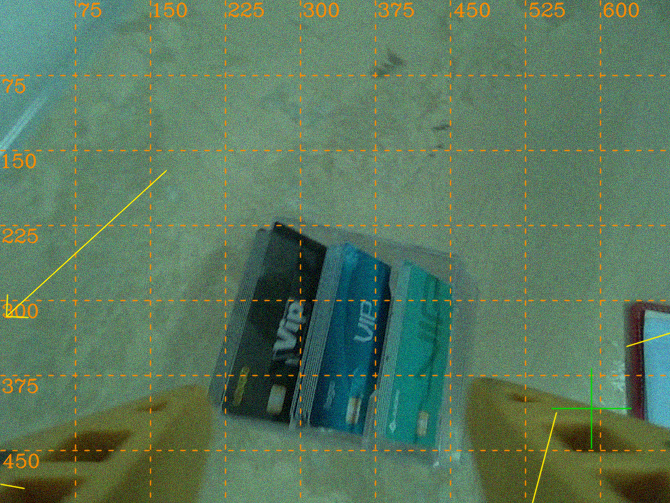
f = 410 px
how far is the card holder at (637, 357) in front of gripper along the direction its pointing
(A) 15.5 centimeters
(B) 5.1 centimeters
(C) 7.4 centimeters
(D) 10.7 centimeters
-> (D)
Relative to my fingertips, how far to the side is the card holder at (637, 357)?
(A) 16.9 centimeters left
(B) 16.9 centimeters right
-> (B)
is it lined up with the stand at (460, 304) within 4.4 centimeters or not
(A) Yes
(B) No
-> (B)
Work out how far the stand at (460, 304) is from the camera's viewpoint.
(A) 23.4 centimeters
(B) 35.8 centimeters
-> (A)
